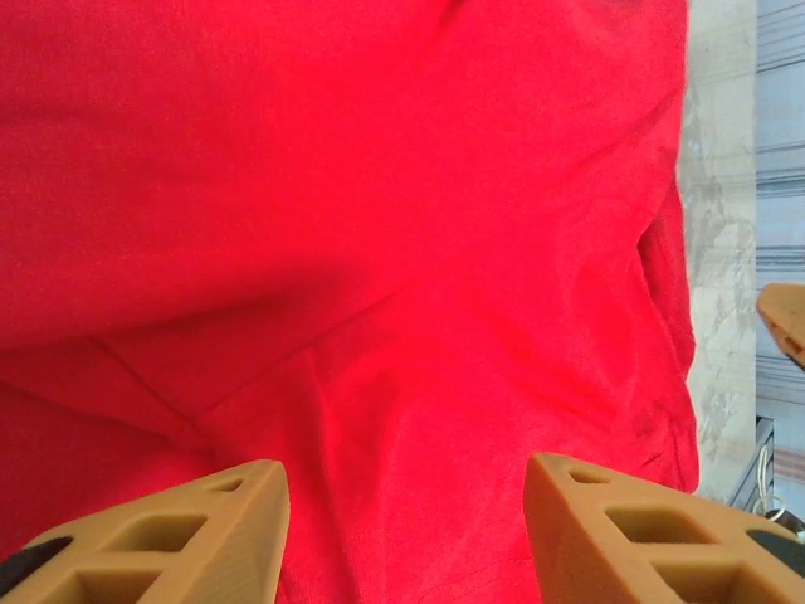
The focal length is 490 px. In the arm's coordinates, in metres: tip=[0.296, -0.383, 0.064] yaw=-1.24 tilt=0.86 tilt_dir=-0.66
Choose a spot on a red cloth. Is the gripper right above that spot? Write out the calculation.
Red cloth: at (356, 242)
Spot straight below the gripper: (307, 439)
Offset right in the picture: about 0.014 m
Offset up in the picture: about 0.048 m
Picture right, in the arm's axes = (cos(yaw), sin(yaw)) = (cos(-1.24), sin(-1.24)) = (0.325, -0.946)
Picture up, in the arm's axes = (-sin(yaw), cos(yaw)) = (0.946, 0.325)
Move = offset right * picture right + offset up * picture up = 0.014 * (0.325, -0.946) + 0.048 * (0.946, 0.325) = (0.050, 0.002) m
New position = tip + move = (0.296, -0.383) + (0.050, 0.002) = (0.346, -0.381) m
Length of the move = sqrt(0.050^2 + 0.002^2) = 0.050 m
Lined up (within 0.02 m)? 0.050 >= 0.02, so no
